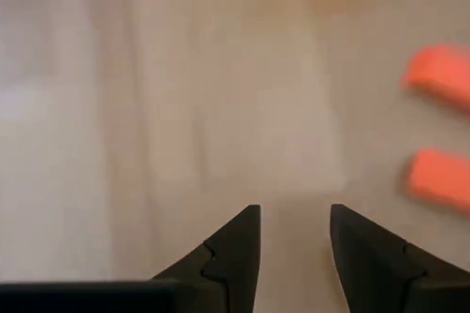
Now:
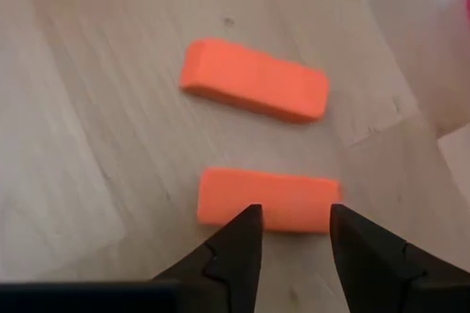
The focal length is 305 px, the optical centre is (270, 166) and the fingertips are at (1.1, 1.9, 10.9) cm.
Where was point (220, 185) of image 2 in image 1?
[433, 164]
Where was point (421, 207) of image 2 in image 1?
out of view
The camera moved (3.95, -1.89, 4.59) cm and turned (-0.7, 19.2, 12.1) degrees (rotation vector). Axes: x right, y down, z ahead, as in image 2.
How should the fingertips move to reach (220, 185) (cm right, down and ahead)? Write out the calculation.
Match in image 1: (433, 164)
Lens distortion: small
Corrected for the turn = (433, 164) rotated by (0.7, -19.2, -12.1) degrees = (315, 140)
Shift in x = 315 - 220 = 95 px
Pixels from centre = 315 - 270 = 45 px
Depth = (focal length × move right - pixels from centre × move ahead) / shift = (305 × 3.95 - 45 × 4.59) / 95 = (1204.75 - 206.55) / 95 = 998.2 / 95 = 10.5 cm
Right of the camera = (x - centre x) × depth / focal length = (220 - 270) × 10.5 / 305 = -1.7 cm
Down from the camera = (y - centre y) × depth / focal length = (185 - 166) × 10.5 / 305 = 0.7 cm
From the fingertips = (right, down, depth) - fingertips = (-1.7, 0.7, 10.5) - (1.1, 1.9, 10.9) = (-2.8, -1.2, -0.4) cm
Between the fingers? maybe
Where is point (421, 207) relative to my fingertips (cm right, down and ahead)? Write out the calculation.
Match in image 1: out of view, so can't triangulate
Depth by eye ≈ 13.4 cm
Right of the camera = (x - centre x) × depth / focal length = (421 - 270) × 13.4 / 305 = 6.6 cm
Down from the camera = (y - centre y) × depth / focal length = (207 - 166) × 13.4 / 305 = 1.8 cm
From the fingertips = (right, down, depth) - fingertips = (6.6, 1.8, 13.4) - (1.1, 1.9, 10.9) = (5.5, -0.1, 2.5) cm
Between the fingers? no
